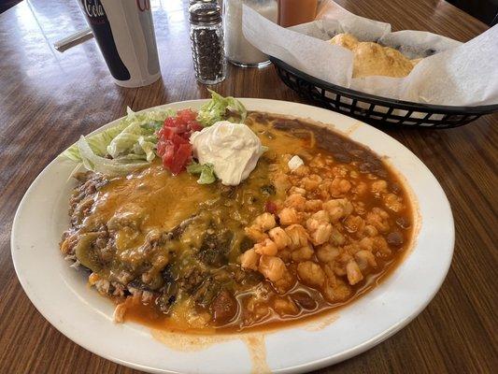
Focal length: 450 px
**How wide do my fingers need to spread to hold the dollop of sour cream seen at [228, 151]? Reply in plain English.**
Somewhere near 5.3 cm.

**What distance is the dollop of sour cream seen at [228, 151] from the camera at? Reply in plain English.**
The dollop of sour cream seen at [228, 151] sits about 33.7 cm away.

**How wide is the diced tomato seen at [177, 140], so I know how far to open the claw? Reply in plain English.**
Looks like 2.7 cm.

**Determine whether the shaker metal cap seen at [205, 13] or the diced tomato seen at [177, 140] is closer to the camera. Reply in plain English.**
The nearer one is the diced tomato.

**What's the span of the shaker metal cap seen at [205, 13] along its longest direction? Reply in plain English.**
Estimated 3.2 cm.

